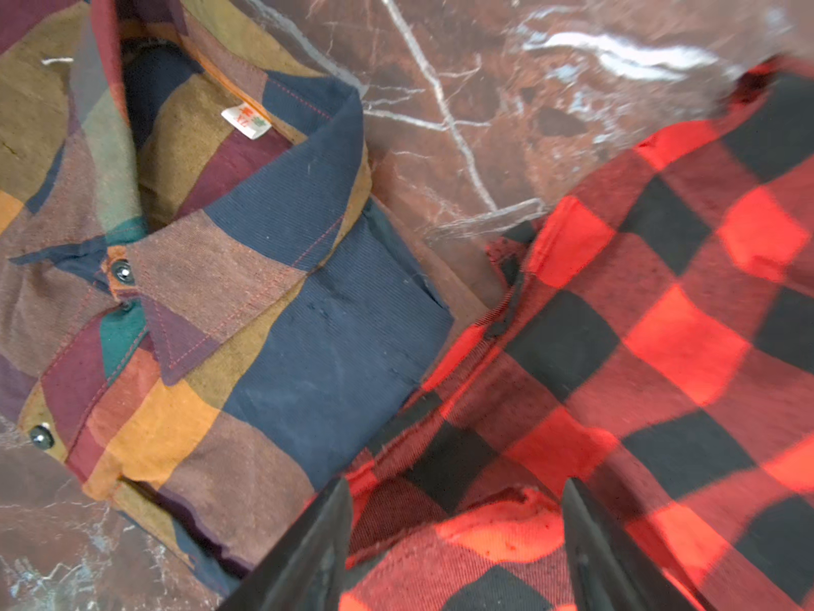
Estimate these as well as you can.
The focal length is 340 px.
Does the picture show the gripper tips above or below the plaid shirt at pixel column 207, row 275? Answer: below
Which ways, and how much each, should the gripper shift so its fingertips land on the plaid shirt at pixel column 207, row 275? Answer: left: 115 mm, up: 27 mm, forward: 89 mm
